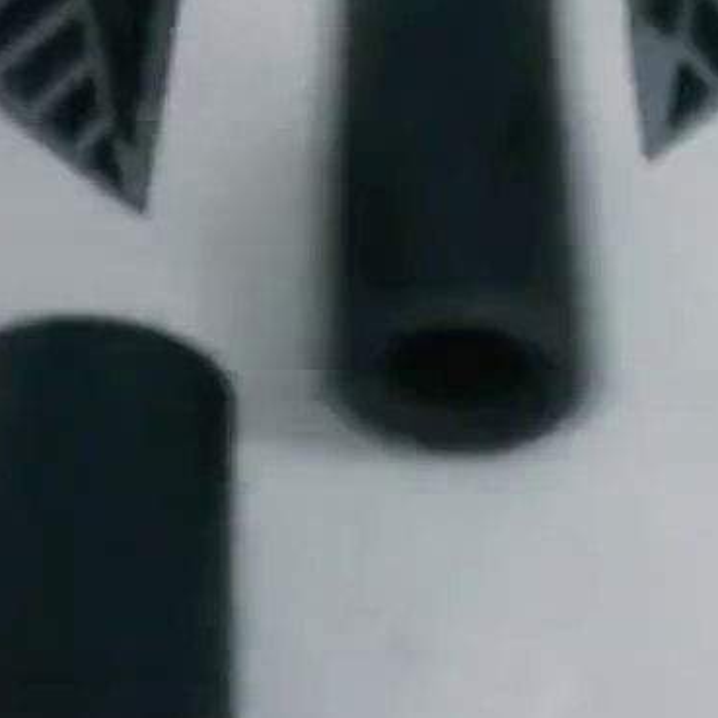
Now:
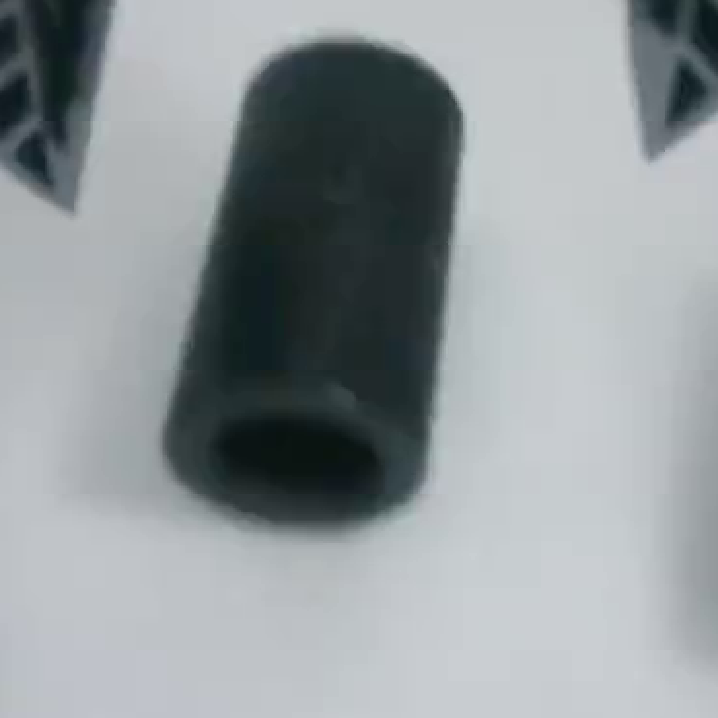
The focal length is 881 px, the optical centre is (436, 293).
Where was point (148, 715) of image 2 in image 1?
out of view
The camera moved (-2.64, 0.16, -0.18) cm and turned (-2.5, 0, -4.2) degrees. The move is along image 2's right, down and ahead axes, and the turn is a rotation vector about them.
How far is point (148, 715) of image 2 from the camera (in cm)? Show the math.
Same point in image 1: out of view, so can't triangulate
Depth ≈ 26.4 cm
